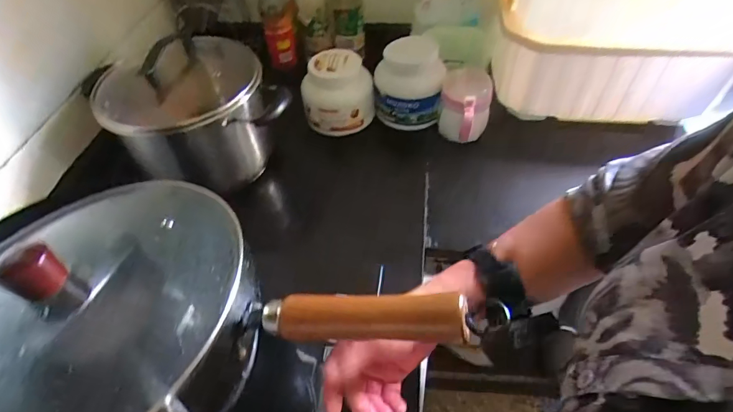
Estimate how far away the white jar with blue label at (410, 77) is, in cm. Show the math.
Edge pixels: (410, 35), (410, 130)
Physical size ≈ 16.9 cm
Size in pixels = 130 - 35 = 95 px
Focal length ≈ 420 px
Distance from the camera = focal length × physical size / size in pixels = 420 × 16.9 / 95 = 74.7 cm
